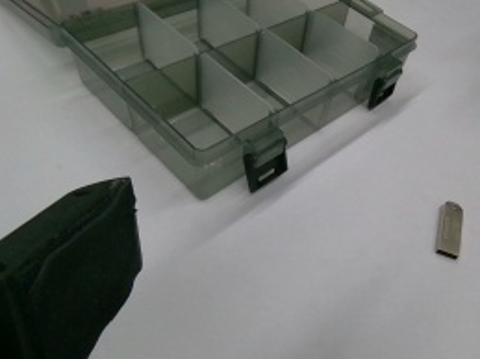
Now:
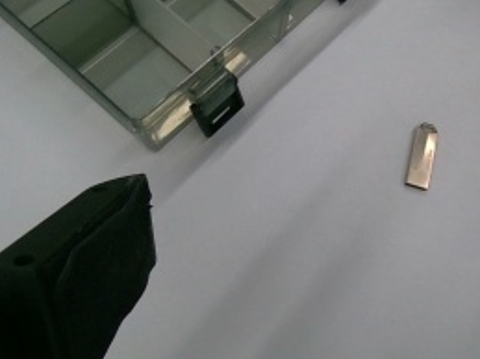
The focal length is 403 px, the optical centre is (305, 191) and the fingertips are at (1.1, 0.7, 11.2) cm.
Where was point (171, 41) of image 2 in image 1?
[228, 116]
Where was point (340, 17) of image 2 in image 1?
[369, 119]
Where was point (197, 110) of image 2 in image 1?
[250, 159]
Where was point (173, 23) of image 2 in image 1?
[239, 93]
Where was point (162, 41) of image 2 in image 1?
[219, 118]
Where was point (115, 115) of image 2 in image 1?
[173, 161]
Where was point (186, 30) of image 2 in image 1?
[251, 97]
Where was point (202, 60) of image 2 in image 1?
[263, 115]
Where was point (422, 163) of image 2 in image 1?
[451, 234]
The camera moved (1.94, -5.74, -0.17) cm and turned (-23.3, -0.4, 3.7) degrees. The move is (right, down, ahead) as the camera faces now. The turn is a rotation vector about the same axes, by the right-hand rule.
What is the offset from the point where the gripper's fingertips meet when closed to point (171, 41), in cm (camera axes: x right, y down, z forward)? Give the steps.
Match in image 1: (228, 116)
Lens distortion: small
Corrected for the turn = (228, 116) rotated by (23.3, 0.4, -3.7) degrees = (206, -72)
Parallax in y = -72 - 41 = -113 px
Pixels from centre = -72 - 191 = -263 px
Depth = (focal length * move down - pixels from centre * move ahead) / parallax = (403 * (-5.74) - (-263) * (-0.17)) / (-113) = (-2313.22 - 44.71) / (-113) = -2357.93 / (-113) = 20.9 cm
Right of the camera = (x - centre x) * depth / focal length = (171 - 305) * 20.9 / 403 = -6.9 cm
Down from the camera = (y - centre y) * depth / focal length = (41 - 191) * 20.9 / 403 = -7.8 cm
Offset = (right, down, depth) - fingertips = (-6.9, -7.8, 20.9) - (1.1, 0.7, 11.2) = (-8.0, -8.5, 9.7) cm
Between the fingers? no
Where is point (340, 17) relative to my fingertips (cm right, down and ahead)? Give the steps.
Match in image 1: (369, 119)
Lens distortion: small
Corrected for the turn = (369, 119) rotated by (23.3, 0.4, -3.7) degrees = (372, -80)
Parallax in y = -80 - 17 = -97 px
Pixels from centre = -80 - 191 = -271 px
Depth = (focal length * move down - pixels from centre * move ahead) / parallax = (403 * (-5.74) - (-271) * (-0.17)) / (-97) = (-2313.22 - 46.07) / (-97) = -2359.29 / (-97) = 24.3 cm
Right of the camera = (x - centre x) * depth / focal length = (340 - 305) * 24.3 / 403 = 2.1 cm
Down from the camera = (y - centre y) * depth / focal length = (17 - 191) * 24.3 / 403 = -10.5 cm
Offset = (right, down, depth) - fingertips = (2.1, -10.5, 24.3) - (1.1, 0.7, 11.2) = (1.0, -11.2, 13.1) cm
Between the fingers? no
